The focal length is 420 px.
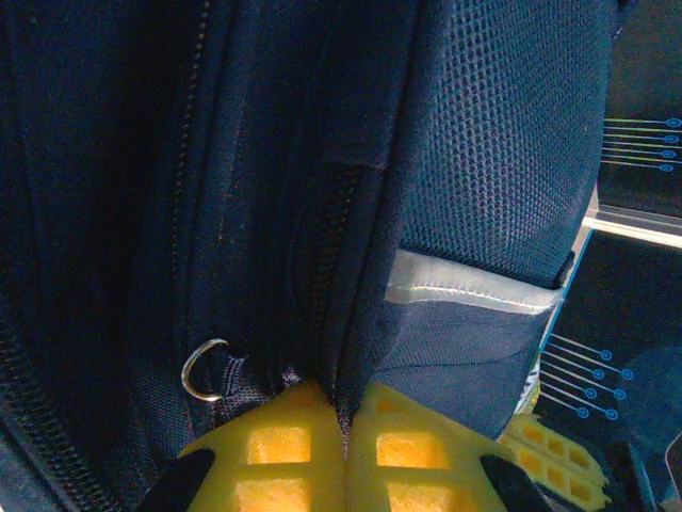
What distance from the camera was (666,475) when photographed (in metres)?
0.644

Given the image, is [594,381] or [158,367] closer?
[158,367]

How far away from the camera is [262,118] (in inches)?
3.19

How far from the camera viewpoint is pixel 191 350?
93 mm

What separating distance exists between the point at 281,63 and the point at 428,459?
0.250 ft

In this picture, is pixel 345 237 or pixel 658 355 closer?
pixel 345 237

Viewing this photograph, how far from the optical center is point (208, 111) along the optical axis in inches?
2.95

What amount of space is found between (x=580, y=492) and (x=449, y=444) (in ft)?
0.564

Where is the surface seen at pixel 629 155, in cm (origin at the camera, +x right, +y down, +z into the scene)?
(44.9, -15.6, 63.9)

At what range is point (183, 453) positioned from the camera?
0.208 feet

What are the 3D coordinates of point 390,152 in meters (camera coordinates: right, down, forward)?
(0.008, -0.017, 0.068)

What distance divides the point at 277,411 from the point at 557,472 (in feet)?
0.595

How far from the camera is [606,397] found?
717mm

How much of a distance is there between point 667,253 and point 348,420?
2.931 feet

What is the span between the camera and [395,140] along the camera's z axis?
6.7cm

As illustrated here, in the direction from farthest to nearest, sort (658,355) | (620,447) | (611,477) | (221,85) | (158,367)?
(658,355), (620,447), (611,477), (158,367), (221,85)

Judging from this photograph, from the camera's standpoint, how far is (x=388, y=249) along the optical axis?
2.81 inches

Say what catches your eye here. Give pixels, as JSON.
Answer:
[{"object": "small metal ring", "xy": [203, 368]}]
